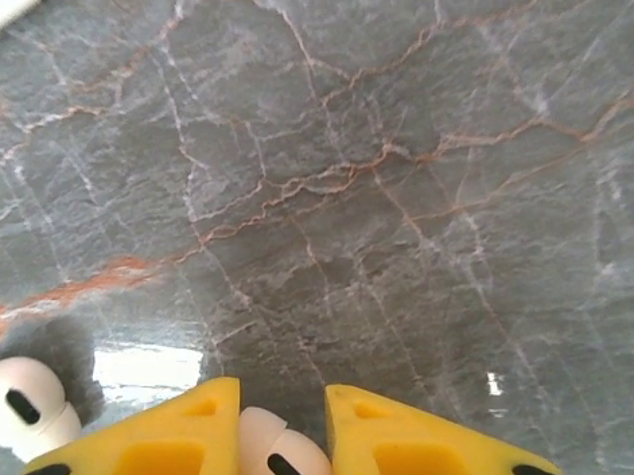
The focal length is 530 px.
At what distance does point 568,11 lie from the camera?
0.085 metres

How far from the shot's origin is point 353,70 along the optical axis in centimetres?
8.9

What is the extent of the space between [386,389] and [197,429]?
41 mm

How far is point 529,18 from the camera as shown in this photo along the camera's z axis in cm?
8.6

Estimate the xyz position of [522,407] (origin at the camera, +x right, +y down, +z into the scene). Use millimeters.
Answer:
(38, 31, 100)

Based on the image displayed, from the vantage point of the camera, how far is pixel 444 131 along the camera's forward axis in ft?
0.297

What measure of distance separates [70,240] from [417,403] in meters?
0.073

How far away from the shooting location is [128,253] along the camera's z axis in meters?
0.099

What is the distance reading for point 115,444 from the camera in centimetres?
6.9

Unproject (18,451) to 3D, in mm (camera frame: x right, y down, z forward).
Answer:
(-56, 40, 98)

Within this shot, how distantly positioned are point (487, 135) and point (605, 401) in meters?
0.053

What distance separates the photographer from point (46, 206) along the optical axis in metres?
0.098

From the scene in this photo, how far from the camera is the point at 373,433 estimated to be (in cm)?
7.3

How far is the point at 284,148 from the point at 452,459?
2.17 inches

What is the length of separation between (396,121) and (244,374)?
5.5 centimetres

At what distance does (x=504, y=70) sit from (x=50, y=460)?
0.288 feet

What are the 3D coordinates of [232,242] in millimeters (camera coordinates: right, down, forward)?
(-16, 1, 97)

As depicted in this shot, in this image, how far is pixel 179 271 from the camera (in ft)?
0.324
